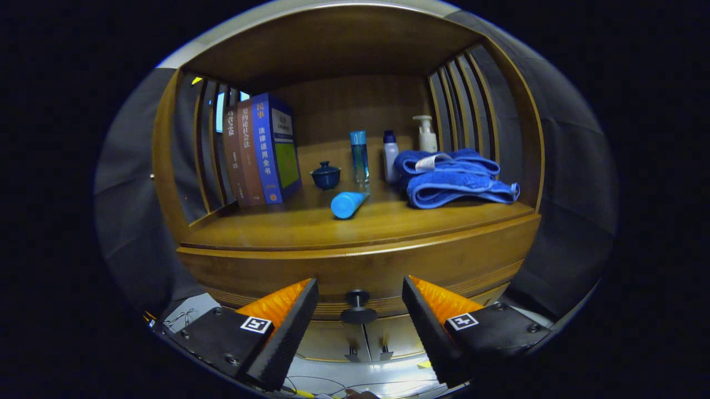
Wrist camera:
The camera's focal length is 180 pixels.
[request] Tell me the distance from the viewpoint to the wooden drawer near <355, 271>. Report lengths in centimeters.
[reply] 15.3 centimeters
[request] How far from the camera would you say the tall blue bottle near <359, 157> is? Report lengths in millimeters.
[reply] 399 millimeters
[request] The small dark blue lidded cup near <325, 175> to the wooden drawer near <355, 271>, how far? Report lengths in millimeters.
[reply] 280 millimeters
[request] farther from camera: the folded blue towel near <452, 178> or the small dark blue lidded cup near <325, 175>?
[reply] The small dark blue lidded cup
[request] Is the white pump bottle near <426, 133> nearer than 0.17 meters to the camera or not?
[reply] No
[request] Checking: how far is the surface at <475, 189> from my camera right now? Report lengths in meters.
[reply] 0.204 meters
